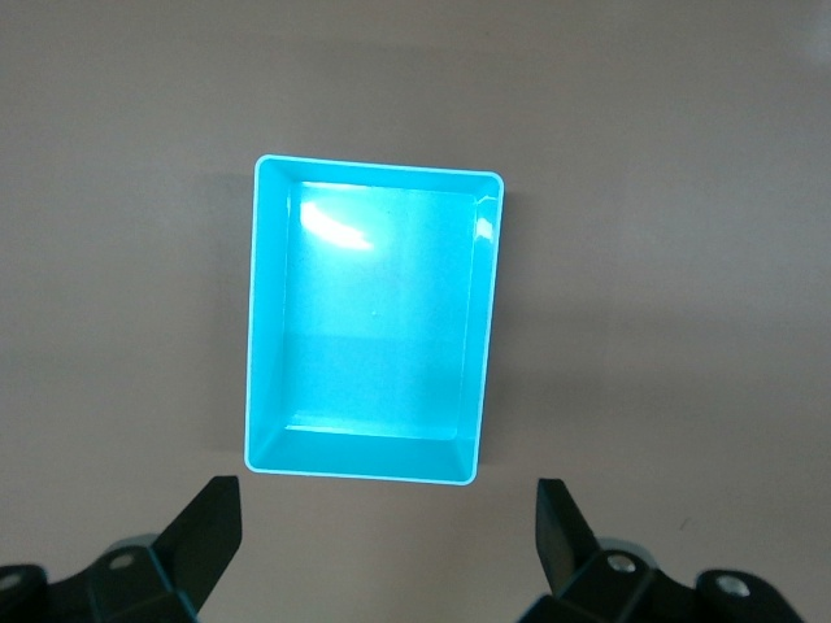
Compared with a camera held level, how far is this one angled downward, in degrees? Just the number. 83
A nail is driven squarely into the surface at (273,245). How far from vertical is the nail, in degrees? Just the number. 86
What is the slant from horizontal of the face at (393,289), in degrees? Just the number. 0
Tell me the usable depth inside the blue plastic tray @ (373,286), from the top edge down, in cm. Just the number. 9.6
